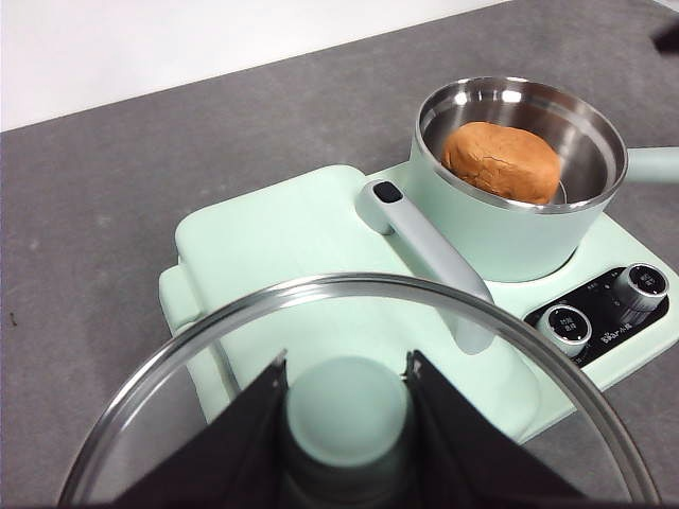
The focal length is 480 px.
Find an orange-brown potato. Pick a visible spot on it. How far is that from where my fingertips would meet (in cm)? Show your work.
Where the fingertips would meet: at (351, 370), depth ≈ 12.3 cm
Orange-brown potato: at (501, 161), depth ≈ 35.7 cm
Forward = object depth - fingertip depth = 35.7 - 12.3 = 23.4 cm
Right of the fingertips ≈ 11.3 cm
Down from the fingertips ≈ -9.9 cm
Straight-line distance = √(forward² + right² + down²) = √(23.4² + 11.3² + (-9.9)²) = 27.8 cm
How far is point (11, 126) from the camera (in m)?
0.564
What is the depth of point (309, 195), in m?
0.395
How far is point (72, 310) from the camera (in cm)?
41.7
